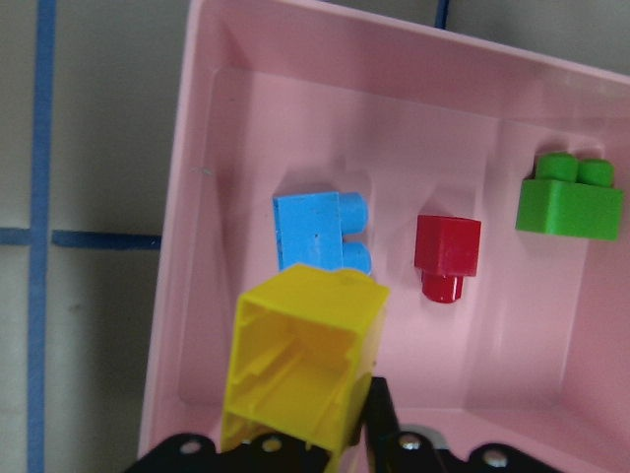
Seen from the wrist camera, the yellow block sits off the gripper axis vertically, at 2.4 cm up.
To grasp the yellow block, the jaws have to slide left.
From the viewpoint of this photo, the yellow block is 13.8 cm away.
